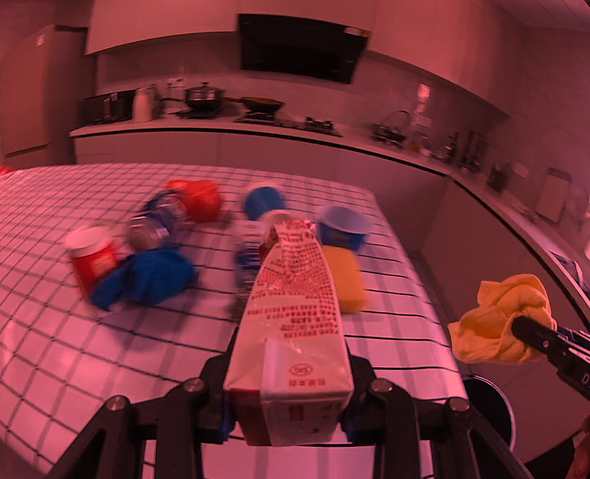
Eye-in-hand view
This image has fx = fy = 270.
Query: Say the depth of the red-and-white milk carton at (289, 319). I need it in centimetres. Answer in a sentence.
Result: The camera is separated from the red-and-white milk carton at (289, 319) by 9.0 cm.
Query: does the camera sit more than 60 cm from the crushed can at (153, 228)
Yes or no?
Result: No.
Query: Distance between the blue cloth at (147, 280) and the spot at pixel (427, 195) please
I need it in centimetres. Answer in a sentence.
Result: Going straight from the blue cloth at (147, 280) to the spot at pixel (427, 195) covers 191.2 cm.
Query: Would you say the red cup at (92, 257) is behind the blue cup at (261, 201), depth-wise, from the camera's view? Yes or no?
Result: No.
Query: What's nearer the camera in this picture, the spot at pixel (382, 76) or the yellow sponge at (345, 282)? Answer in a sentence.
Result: In the depth comparison of the spot at pixel (382, 76) and the yellow sponge at (345, 282), the closer one is the yellow sponge at (345, 282).
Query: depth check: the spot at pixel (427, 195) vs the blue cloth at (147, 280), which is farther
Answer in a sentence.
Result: Of the spot at pixel (427, 195) and the blue cloth at (147, 280), the camera is farther from the spot at pixel (427, 195).
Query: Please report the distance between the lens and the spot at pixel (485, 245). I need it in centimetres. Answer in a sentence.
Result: From the lens, the spot at pixel (485, 245) is about 125.0 cm away.
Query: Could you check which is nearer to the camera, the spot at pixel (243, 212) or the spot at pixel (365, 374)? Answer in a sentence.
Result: In the comparison between the spot at pixel (243, 212) and the spot at pixel (365, 374), the closer to the camera is the spot at pixel (365, 374).
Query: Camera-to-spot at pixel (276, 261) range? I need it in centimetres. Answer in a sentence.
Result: In camera coordinates, the spot at pixel (276, 261) has a depth of 11.8 cm.
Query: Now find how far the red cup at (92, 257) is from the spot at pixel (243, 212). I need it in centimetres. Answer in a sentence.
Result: The straight-line distance between the spot at pixel (243, 212) and the red cup at (92, 257) is 27.0 cm.
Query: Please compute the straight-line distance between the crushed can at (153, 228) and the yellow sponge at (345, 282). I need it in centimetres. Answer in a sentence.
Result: The yellow sponge at (345, 282) lies at a distance from the crushed can at (153, 228) of about 22.8 cm.
